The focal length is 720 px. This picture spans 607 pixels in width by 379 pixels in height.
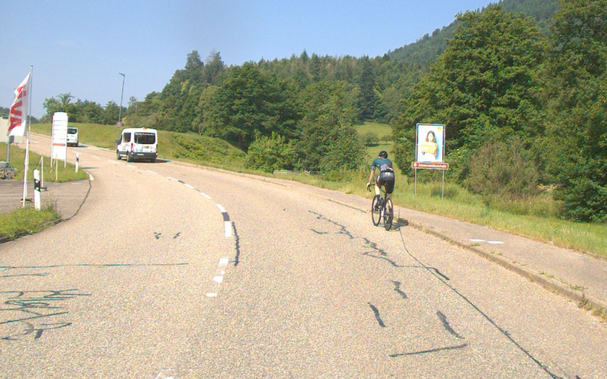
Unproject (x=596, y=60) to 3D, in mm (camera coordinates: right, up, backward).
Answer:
(20852, 8763, -50264)

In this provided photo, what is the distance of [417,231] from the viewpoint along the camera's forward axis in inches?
603

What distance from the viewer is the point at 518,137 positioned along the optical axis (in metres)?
73.0

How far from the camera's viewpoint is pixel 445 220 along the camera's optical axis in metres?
17.5

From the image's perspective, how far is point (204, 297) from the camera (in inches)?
324

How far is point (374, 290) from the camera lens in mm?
8631

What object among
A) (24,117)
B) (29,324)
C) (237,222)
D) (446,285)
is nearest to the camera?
(29,324)

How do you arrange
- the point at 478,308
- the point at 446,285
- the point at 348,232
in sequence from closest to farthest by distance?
the point at 478,308 < the point at 446,285 < the point at 348,232

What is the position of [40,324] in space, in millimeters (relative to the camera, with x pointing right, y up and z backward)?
(-2501, -1224, -7046)

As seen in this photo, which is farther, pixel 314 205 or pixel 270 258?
pixel 314 205

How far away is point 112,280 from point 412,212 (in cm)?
1212

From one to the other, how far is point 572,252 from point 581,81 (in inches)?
1620

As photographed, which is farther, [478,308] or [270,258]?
[270,258]

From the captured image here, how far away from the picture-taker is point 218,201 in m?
24.6

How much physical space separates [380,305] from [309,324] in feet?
3.80

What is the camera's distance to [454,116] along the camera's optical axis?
76094mm

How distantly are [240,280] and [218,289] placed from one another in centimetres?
63

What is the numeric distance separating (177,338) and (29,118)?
120ft

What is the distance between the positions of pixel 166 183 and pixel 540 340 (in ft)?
101

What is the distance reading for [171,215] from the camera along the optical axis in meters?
19.5

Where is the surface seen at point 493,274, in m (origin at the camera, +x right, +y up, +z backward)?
(2.58, -1.10, -9.76)

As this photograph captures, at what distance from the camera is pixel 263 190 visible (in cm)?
3061
